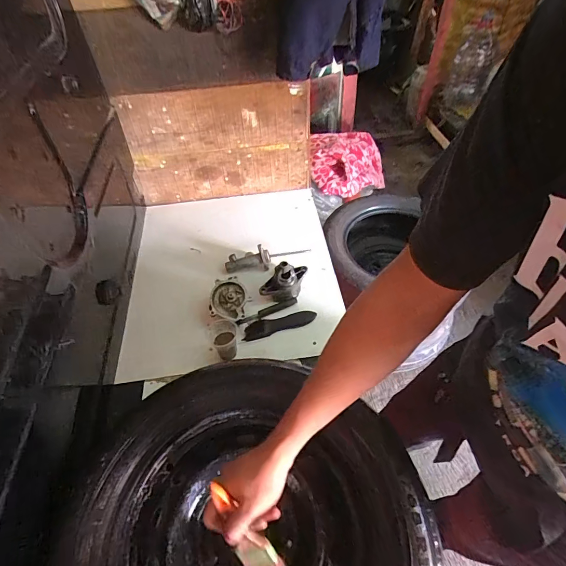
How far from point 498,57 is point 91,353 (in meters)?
2.418

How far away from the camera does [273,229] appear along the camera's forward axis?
3.568 ft

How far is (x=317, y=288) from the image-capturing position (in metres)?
0.940

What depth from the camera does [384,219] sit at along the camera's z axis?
1515mm

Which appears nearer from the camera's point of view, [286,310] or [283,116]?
[286,310]

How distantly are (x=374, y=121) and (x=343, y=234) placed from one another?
5.570ft

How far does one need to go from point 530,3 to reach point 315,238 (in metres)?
1.970

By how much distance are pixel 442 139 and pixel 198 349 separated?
2.140 m

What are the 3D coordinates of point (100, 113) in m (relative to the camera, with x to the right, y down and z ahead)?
(-0.481, -0.448, 0.946)

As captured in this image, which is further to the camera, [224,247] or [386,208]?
[386,208]

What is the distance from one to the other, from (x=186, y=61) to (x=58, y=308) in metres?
0.756

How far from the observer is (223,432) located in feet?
2.056

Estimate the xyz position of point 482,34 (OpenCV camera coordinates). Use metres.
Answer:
(1.039, -1.293, 1.860)

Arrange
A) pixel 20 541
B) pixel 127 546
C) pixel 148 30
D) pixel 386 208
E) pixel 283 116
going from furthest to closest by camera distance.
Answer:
pixel 386 208
pixel 283 116
pixel 148 30
pixel 20 541
pixel 127 546

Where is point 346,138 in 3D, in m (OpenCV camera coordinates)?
(0.356, -0.813, 2.017)

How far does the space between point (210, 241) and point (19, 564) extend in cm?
79.3

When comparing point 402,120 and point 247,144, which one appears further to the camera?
point 402,120

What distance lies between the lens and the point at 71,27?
868 mm

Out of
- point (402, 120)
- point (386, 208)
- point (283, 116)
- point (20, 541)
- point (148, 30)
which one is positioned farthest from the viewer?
point (402, 120)

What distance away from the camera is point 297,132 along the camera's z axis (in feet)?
3.509

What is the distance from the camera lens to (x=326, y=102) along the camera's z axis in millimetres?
2252

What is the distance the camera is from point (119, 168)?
3.428ft

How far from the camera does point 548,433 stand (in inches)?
12.28
